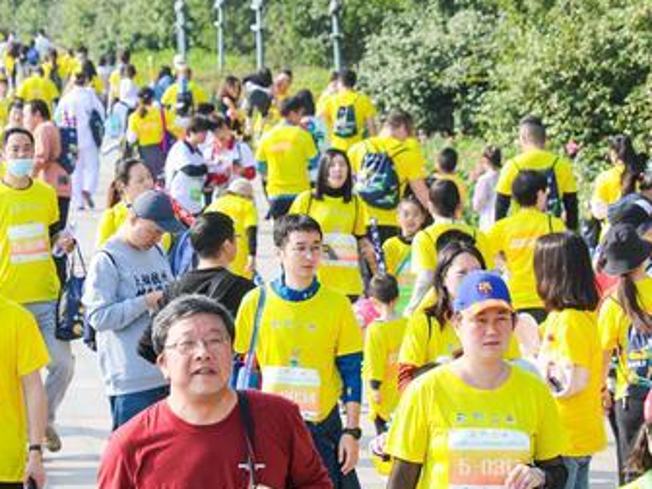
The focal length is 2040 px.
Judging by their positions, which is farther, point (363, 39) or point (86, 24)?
point (86, 24)

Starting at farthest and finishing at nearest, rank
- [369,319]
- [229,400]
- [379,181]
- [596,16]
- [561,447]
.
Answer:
[596,16] → [379,181] → [369,319] → [561,447] → [229,400]

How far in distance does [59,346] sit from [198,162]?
407 cm

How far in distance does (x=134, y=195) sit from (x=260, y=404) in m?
6.67

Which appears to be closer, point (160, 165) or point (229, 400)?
point (229, 400)

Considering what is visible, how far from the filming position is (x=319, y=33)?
4626cm

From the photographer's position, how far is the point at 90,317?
9576 millimetres

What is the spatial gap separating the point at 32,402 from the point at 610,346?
253 cm

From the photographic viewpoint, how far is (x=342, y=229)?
12.9 metres

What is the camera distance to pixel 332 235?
506 inches

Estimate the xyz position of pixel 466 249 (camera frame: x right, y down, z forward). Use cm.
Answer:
(58, 2, 850)

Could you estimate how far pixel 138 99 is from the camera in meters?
22.5

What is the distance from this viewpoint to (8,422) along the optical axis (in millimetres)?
8085

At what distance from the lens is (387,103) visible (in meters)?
35.7

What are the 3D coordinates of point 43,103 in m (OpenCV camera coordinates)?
(-2.66, -1.33, 19.22)

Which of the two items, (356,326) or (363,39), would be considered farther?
(363,39)

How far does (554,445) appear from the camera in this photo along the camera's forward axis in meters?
6.69

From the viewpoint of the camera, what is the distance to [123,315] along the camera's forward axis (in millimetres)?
9460

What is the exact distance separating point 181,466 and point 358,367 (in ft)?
9.94

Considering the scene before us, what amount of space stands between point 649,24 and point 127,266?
17.0m

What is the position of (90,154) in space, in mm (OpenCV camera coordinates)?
(-2835, -1085, 24524)

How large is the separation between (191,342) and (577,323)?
3285mm

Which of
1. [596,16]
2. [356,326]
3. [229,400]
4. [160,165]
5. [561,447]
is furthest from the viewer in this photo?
[596,16]
